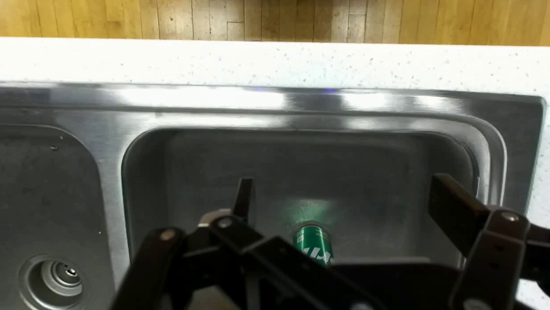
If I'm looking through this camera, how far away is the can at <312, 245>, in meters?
0.404 m
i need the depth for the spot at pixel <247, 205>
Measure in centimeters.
12.9 cm
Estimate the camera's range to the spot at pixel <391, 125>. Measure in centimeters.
31.5 cm
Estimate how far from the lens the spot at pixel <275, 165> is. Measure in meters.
0.436 m
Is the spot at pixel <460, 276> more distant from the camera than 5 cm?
Yep
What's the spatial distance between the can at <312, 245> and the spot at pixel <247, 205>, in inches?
11.6 in
